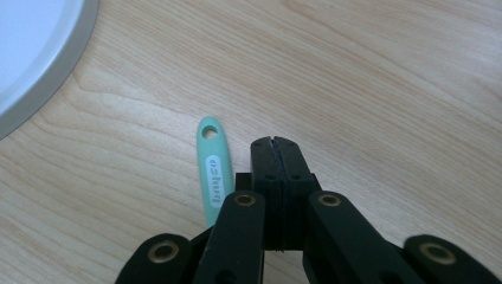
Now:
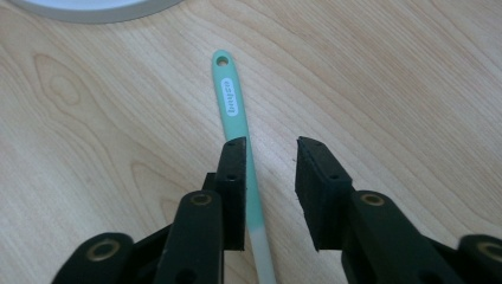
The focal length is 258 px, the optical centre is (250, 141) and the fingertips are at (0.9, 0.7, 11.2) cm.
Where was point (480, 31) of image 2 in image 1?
[391, 44]
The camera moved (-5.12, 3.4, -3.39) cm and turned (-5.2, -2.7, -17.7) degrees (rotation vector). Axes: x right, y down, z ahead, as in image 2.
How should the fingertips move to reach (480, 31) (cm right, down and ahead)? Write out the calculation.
Match in image 1: (391, 44)
Lens distortion: small
Without the rotation = (391, 44) rotated by (5.2, 2.7, 17.7) degrees = (440, 67)
Parallax in x = 440 - 480 = -40 px
Pixels from centre = 440 - 250 = 190 px
Depth = (focal length · move right - pixels from centre · move ahead) / parallax = (258 · (-5.12) - 190 · (-3.39)) / (-40) = (-1320.96 - (-644.1)) / (-40) = -676.86 / (-40) = 16.9 cm
Right of the camera = (x - centre x) · depth / focal length = (480 - 250) · 16.9 / 258 = 15.1 cm
Down from the camera = (y - centre y) · depth / focal length = (31 - 141) · 16.9 / 258 = -7.2 cm
From the fingertips = (right, down, depth) - fingertips = (15.1, -7.2, 16.9) - (0.9, 0.7, 11.2) = (14.2, -7.9, 5.7) cm
If I closed now, would that point be between the fingertips? no
